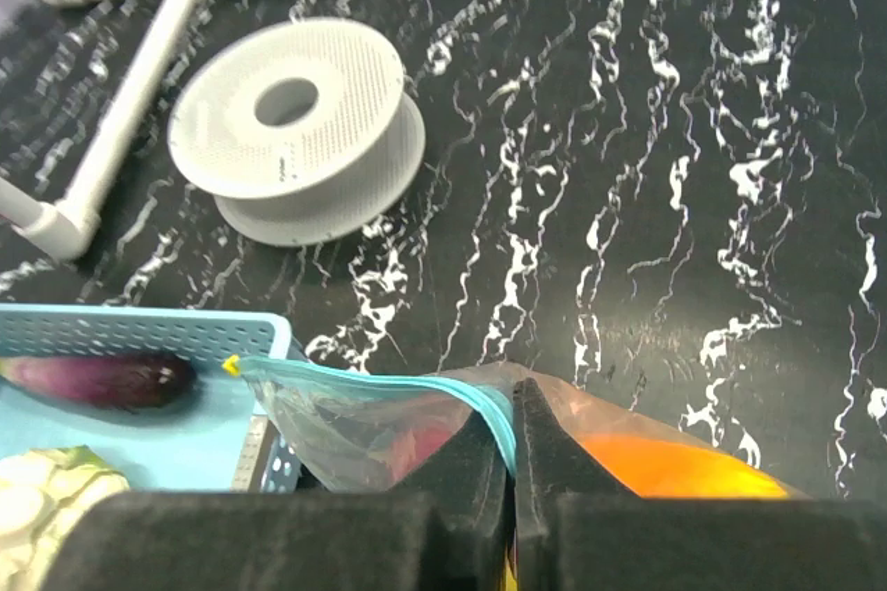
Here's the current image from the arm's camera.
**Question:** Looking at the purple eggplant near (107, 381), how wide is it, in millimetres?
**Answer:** Roughly 34 millimetres.

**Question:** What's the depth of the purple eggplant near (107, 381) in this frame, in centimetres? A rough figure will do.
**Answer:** Roughly 41 centimetres.

